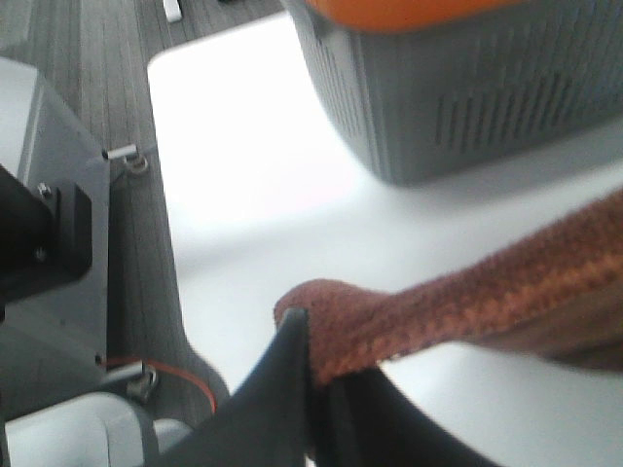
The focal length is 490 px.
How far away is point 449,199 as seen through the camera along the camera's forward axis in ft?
1.271

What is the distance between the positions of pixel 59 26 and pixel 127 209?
1.100 m

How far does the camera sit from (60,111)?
4.076 feet

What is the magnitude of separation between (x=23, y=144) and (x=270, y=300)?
90.9cm

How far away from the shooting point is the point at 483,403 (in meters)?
0.294

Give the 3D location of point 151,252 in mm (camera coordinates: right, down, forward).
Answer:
(-427, 96, 1301)

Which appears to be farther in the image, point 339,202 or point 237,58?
point 237,58

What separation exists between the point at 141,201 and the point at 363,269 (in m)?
1.173

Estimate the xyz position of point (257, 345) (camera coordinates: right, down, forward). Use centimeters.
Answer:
(-3.9, 9.3, 35.0)

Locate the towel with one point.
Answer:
[467,292]

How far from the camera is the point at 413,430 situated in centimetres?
6.8

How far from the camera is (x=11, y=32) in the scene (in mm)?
2062

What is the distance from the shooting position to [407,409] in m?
0.075

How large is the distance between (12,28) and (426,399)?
7.906 ft

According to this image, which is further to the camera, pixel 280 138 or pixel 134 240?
pixel 134 240

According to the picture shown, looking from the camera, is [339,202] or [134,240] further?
[134,240]

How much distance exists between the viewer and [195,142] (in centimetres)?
48.8

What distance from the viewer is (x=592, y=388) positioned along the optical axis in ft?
0.938
